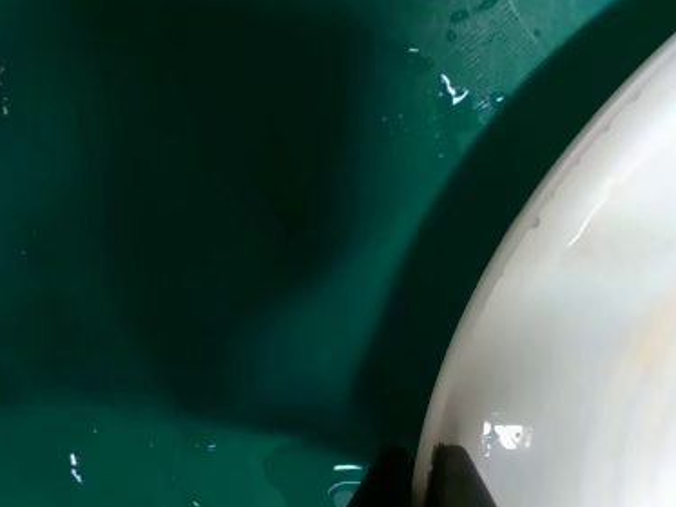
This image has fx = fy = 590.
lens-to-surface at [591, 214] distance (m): 0.084
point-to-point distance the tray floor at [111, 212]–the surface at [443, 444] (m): 0.060
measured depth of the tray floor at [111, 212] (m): 0.089
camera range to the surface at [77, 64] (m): 0.083
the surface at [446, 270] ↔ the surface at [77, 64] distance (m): 0.058
